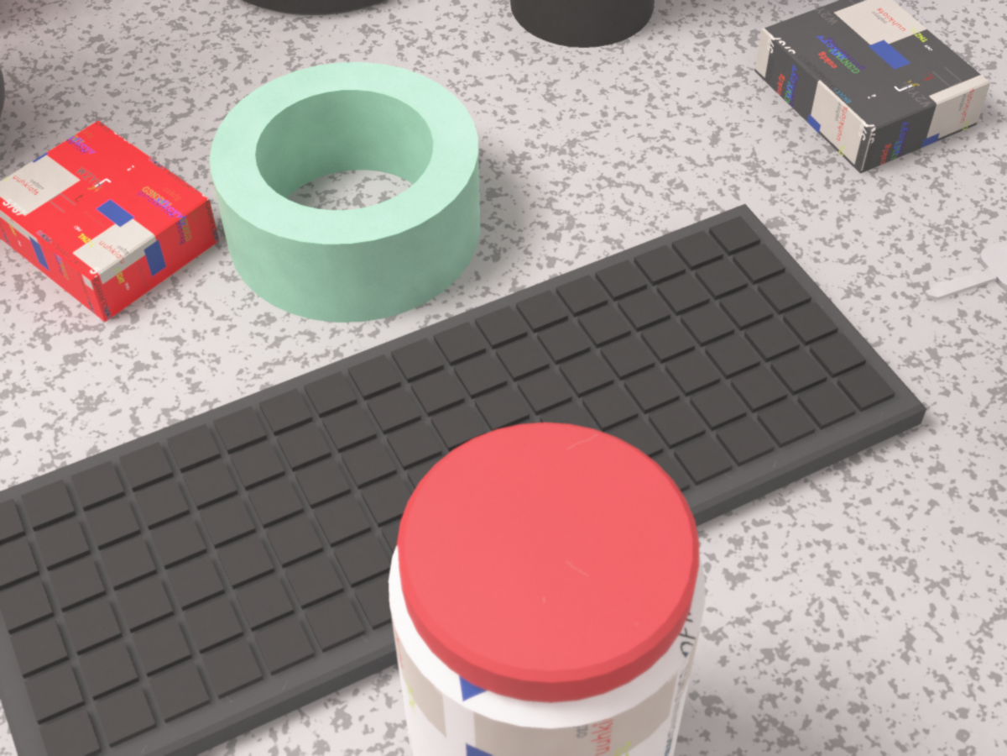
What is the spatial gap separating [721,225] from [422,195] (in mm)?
133

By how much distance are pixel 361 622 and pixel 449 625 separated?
6.32 inches

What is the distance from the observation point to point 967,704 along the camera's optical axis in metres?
0.485

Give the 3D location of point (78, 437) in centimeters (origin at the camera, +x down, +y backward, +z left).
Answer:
(2.4, -56.0, 17.1)

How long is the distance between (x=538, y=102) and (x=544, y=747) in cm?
40.6

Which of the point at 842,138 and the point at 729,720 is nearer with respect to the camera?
the point at 729,720

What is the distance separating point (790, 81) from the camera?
0.673 m

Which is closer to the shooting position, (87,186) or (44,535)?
(44,535)

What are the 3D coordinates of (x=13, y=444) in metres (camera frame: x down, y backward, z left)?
(0.027, -0.558, 0.196)

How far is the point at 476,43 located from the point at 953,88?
0.236m

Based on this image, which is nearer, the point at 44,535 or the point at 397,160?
the point at 44,535

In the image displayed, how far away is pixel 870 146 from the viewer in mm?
639

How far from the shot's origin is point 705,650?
499mm

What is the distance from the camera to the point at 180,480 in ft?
1.738

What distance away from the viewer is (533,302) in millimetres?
581

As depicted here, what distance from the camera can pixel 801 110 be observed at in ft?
2.211

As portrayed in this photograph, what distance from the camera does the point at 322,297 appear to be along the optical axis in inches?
23.06
